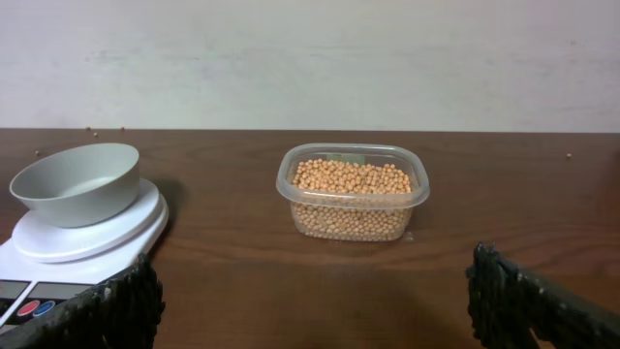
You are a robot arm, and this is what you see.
Query: Select the object farther from the gripper's fingertips: the bowl at pixel 59,182 or the white scale at pixel 65,257.
A. the white scale B. the bowl
Result: B
Query: Relative to the photo, should the bowl at pixel 59,182 be pushed down or up so it arrives at the red button at pixel 26,309?
A. down B. up
Result: A
Query: Are the robot's fingers to the left of the red button at pixel 26,309?
A. Yes B. No
Result: B
